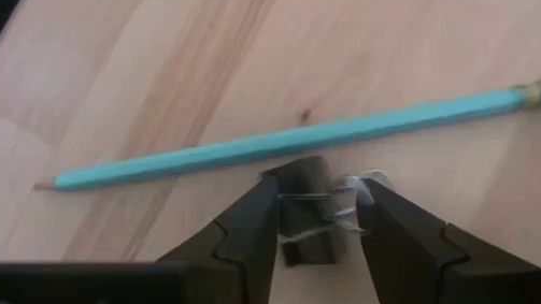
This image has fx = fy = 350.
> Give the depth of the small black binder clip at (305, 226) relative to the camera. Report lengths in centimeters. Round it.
11
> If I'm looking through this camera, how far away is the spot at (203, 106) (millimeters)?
123
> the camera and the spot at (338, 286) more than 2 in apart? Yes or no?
yes
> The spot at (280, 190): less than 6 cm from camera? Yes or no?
no
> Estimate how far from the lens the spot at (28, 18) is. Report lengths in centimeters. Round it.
13
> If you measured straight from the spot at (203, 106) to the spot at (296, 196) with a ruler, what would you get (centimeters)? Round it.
4
